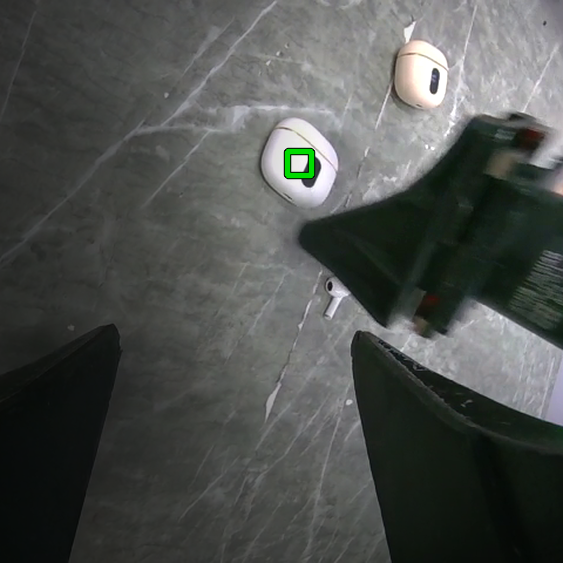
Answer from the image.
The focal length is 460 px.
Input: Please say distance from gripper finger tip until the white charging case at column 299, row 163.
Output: about 6.0 in
